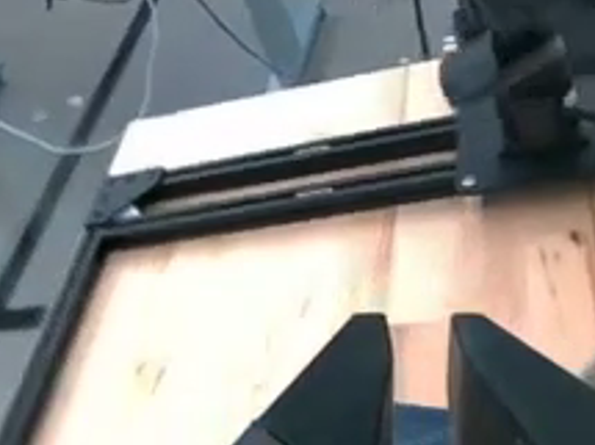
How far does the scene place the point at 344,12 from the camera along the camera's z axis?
2.86m

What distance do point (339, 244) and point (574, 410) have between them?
60.0 cm

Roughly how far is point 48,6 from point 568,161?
3.31 meters

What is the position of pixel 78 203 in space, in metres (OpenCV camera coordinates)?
(-0.613, -0.056, 2.558)

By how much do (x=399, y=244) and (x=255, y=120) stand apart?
238 millimetres

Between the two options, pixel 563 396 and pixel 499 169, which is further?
pixel 499 169

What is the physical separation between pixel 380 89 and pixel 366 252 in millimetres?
201

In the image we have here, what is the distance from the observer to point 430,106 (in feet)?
2.46

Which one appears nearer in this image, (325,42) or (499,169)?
(499,169)

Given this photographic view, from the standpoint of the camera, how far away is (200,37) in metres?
3.02

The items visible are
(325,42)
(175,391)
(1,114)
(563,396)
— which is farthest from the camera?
(1,114)

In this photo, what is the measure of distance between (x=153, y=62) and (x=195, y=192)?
2.32 metres

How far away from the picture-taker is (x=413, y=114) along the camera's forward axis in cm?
74.9

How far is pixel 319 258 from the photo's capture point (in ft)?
2.21

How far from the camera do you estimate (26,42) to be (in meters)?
3.44

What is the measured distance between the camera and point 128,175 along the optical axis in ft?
2.67

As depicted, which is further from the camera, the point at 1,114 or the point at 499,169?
the point at 1,114

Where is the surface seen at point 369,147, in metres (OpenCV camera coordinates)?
(0.059, -0.061, 0.722)

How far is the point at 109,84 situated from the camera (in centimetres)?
299.9

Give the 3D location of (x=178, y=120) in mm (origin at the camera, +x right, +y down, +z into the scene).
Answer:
(-115, -100, 879)

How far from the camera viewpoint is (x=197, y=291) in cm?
69.1

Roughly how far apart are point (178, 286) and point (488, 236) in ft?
0.80

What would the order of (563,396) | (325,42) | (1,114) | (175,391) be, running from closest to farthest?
(563,396) < (175,391) < (325,42) < (1,114)
